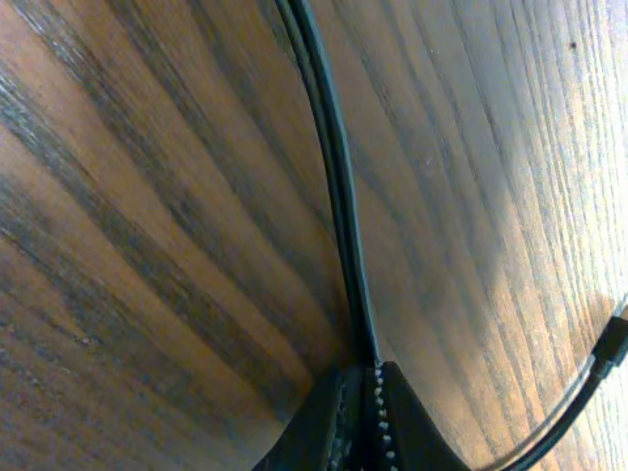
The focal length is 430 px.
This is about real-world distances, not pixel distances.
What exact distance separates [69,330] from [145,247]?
0.02 metres

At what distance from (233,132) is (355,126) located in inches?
0.96

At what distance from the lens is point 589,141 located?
4.88 inches

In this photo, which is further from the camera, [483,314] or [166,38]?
[483,314]

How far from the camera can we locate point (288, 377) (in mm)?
92

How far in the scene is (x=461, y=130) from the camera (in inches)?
3.83

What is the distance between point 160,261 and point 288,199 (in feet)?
0.08

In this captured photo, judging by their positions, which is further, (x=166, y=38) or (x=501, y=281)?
(x=501, y=281)

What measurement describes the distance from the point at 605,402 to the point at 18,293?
23.1 cm

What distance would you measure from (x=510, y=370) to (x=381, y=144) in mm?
97

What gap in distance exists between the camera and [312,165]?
8.2cm

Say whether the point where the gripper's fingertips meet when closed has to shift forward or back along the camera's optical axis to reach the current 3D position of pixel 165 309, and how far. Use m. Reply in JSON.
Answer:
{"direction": "back", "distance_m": 0.019}

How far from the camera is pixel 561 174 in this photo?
0.12 meters

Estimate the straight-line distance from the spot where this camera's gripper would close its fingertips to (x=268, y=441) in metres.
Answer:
0.02

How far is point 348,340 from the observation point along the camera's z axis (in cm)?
9.8

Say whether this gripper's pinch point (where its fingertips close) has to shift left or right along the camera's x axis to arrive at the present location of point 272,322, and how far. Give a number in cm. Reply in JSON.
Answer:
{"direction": "left", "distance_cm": 1.7}

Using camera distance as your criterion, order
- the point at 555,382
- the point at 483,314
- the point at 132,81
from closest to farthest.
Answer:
the point at 132,81
the point at 483,314
the point at 555,382

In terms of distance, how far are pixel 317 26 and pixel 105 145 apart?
0.04 meters

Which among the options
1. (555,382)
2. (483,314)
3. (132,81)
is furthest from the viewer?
(555,382)

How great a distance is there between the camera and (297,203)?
82mm

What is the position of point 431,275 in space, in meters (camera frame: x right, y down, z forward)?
(0.030, 0.010, 0.106)

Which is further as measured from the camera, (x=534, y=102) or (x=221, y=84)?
(x=534, y=102)

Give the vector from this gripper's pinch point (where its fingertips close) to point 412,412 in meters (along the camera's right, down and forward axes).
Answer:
(0.007, -0.005, -0.026)

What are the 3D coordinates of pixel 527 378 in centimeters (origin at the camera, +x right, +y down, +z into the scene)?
(7.7, 5.1, 14.4)

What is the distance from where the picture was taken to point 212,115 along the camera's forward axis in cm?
7.1

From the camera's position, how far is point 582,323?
0.508 ft

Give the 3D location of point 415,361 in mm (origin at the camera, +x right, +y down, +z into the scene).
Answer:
(27, 34, 112)
